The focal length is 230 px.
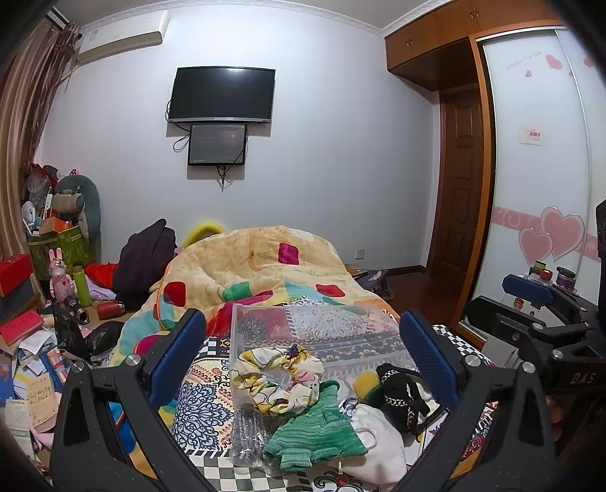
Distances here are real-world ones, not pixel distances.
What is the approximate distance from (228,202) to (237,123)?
1.868 feet

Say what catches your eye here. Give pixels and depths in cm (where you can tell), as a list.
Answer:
- clear plastic bin (314, 333)
- floral scrunchie (277, 375): 21.6 cm

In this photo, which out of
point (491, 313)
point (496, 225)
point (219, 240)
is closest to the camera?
point (491, 313)

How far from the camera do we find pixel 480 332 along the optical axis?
1.075 meters

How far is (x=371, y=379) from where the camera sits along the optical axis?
0.222 metres

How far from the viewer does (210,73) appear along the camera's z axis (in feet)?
3.978

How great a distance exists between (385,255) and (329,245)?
4.273 feet

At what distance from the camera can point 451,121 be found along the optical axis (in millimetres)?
1780

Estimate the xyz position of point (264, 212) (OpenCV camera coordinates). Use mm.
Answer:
(-296, -237, 1704)

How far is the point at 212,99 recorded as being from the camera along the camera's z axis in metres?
1.282

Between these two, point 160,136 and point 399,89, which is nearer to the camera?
point 160,136

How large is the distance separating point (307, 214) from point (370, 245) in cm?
69.2

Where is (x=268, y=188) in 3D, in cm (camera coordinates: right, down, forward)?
(-25.9, -41.4, 166.3)

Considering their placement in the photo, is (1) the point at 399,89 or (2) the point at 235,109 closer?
(2) the point at 235,109

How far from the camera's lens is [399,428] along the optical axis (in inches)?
6.57

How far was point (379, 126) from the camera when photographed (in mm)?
1804

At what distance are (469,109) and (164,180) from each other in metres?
2.718

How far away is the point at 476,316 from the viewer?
4.13 inches
